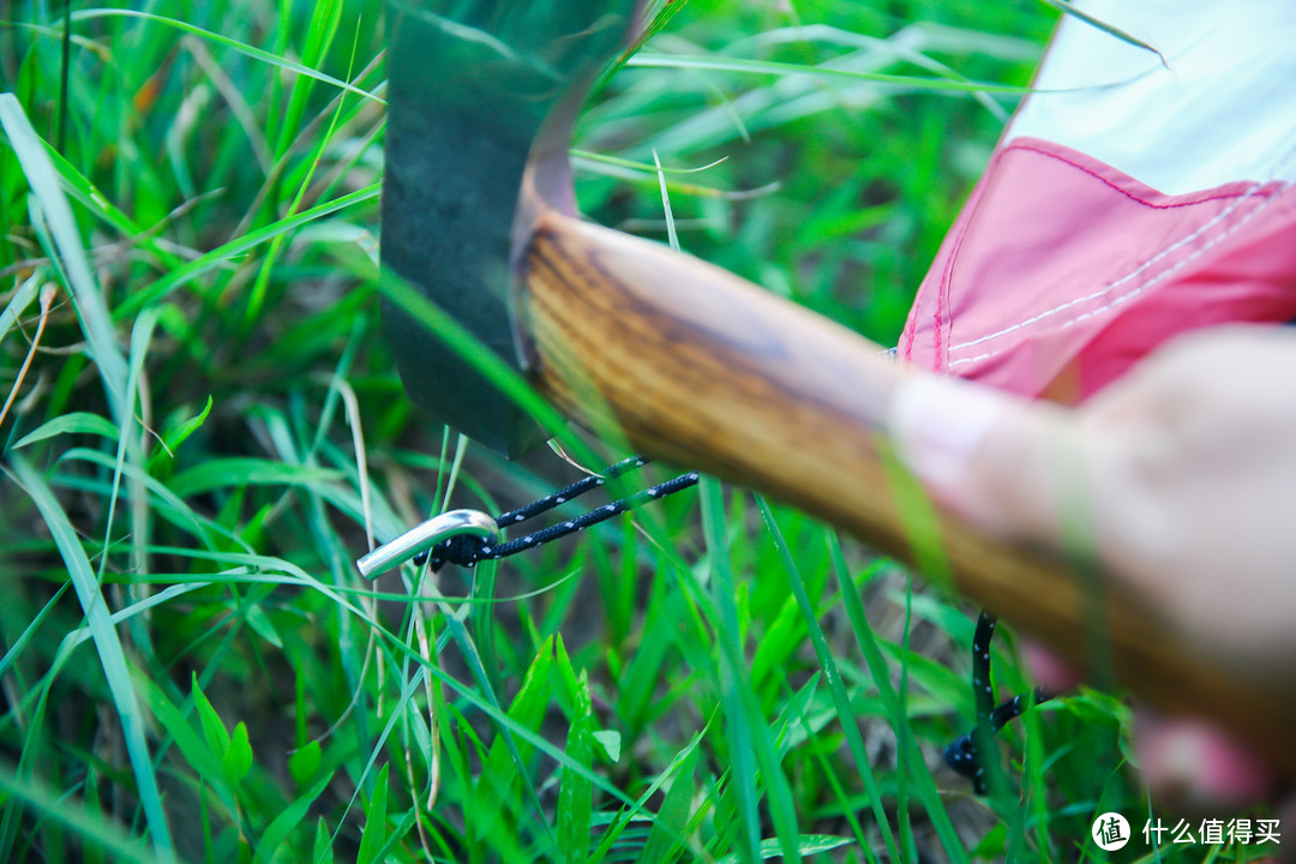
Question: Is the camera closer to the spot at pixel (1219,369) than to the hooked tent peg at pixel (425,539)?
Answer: Yep

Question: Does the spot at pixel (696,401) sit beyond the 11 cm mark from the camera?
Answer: Yep

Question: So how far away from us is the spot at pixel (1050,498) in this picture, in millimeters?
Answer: 143 mm

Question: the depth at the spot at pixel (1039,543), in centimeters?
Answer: 14.6 cm

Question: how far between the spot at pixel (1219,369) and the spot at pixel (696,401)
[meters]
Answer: 0.083 m

